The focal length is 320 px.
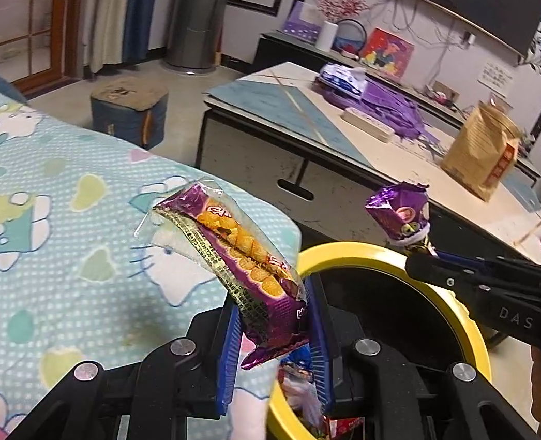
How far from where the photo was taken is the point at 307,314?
0.11 metres

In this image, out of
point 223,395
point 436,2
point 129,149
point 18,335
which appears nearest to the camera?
point 223,395

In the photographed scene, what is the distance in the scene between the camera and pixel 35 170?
0.757 feet

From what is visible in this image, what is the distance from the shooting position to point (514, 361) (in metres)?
0.89

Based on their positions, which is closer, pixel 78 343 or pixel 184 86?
pixel 78 343

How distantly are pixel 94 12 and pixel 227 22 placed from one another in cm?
106.1

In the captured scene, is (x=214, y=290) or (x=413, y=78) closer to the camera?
(x=214, y=290)

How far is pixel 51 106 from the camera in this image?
4.451 ft

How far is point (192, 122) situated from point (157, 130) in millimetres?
332

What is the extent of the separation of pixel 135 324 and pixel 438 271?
18.9 cm

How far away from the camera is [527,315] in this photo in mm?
113

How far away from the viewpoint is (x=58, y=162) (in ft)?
0.79

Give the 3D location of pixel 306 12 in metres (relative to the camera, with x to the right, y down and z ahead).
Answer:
(0.248, -1.429, 1.858)

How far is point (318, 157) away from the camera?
75.7 cm

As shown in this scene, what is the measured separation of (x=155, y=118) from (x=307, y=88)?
613 mm

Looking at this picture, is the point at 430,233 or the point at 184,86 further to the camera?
the point at 184,86

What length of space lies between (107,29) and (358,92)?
1.55 meters

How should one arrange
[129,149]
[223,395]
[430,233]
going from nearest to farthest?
1. [223,395]
2. [129,149]
3. [430,233]

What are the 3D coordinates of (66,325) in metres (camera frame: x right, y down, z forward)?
(-0.118, 0.062, 0.150)

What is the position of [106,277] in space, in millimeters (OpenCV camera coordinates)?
(-106, 38, 184)

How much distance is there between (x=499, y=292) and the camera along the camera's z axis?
13.3 centimetres

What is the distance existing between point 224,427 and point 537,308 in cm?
16.9

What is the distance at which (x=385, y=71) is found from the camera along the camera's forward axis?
5.814ft
